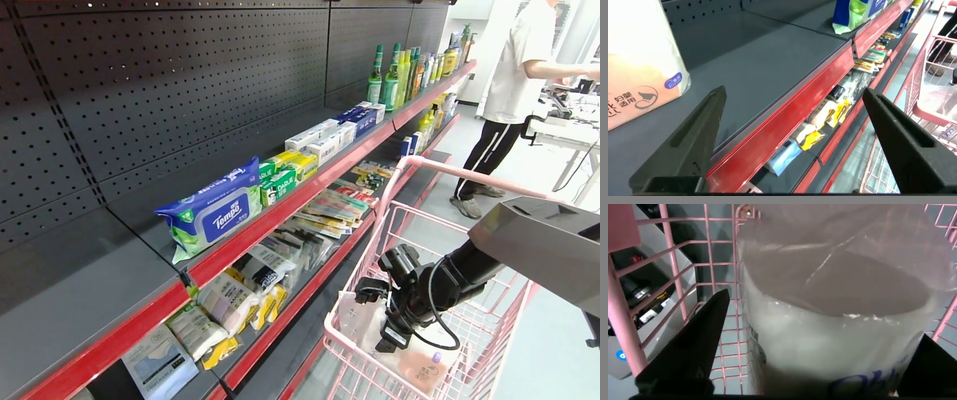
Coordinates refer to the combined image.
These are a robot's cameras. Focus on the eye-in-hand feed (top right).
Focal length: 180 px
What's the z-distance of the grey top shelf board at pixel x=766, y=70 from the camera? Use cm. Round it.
26 cm

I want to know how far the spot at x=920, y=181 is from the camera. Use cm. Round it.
7 cm

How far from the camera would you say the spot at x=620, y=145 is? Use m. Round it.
0.18 m

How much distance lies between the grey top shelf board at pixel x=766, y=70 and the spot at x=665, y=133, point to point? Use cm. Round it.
15 cm

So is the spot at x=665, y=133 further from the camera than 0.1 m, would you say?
Yes

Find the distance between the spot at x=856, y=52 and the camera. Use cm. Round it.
35 cm

